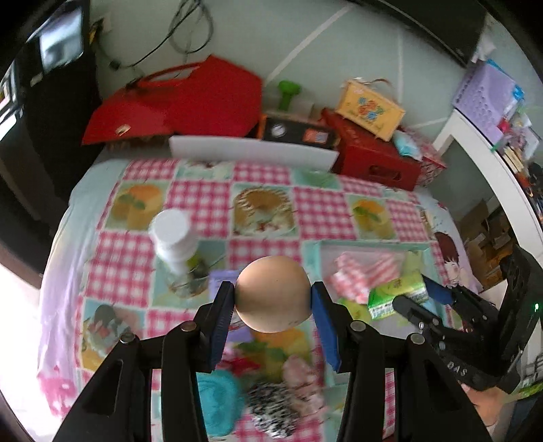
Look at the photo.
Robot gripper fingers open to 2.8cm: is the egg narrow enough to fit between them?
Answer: no
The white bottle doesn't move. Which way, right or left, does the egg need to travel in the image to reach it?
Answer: left
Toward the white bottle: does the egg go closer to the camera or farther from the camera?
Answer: farther
